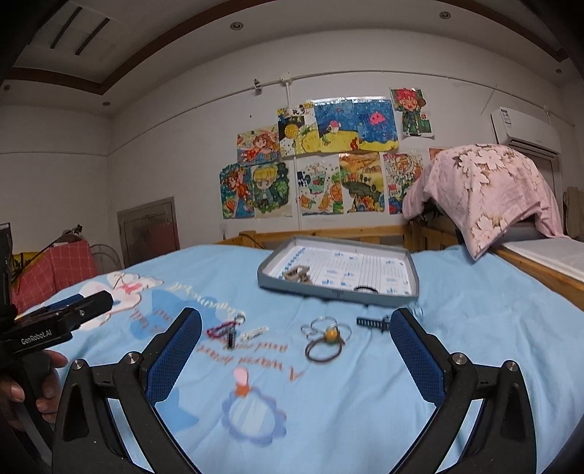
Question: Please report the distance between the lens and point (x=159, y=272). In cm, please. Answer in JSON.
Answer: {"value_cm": 52.5}

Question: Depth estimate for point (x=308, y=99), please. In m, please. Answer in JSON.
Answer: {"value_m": 1.253}

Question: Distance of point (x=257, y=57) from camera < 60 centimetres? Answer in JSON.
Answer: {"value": false}

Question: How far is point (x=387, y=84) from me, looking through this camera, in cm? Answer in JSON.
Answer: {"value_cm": 110.6}

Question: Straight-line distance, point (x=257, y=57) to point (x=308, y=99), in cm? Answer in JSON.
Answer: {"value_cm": 61.2}

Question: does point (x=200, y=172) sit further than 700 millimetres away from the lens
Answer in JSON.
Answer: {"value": true}

